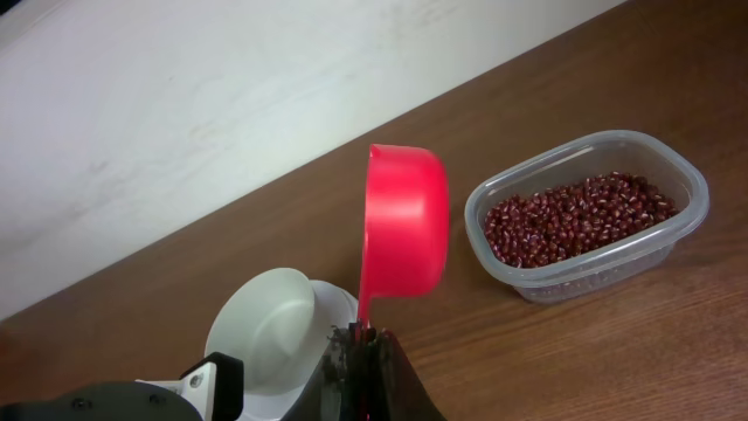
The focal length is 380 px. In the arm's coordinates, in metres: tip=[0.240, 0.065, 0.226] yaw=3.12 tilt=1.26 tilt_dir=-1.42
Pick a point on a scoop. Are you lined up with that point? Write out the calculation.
Scoop: pixel (406, 216)
Going straight down, the gripper lands: below the image
Offset right in the image ≈ 0.020 m
Offset up in the image ≈ 0.021 m
Image right, in the arm's axes = (cos(yaw), sin(yaw)) = (cos(3.12), sin(3.12)) = (-1.000, 0.022)
Image up, in the arm's axes = (-sin(yaw), cos(yaw)) = (-0.022, -1.000)
Move = offset right * image right + offset up * image up = 0.020 * (-1.000, 0.022) + 0.021 * (-0.022, -1.000) = (-0.020, -0.021) m
New position = tip + move = (0.240, 0.065) + (-0.020, -0.021) = (0.220, 0.044) m
Distance to move = sqrt((-0.020)^2 + (-0.021)^2) = 0.029 m
Lined up (within 0.02 m)? 0.029 >= 0.02, so no
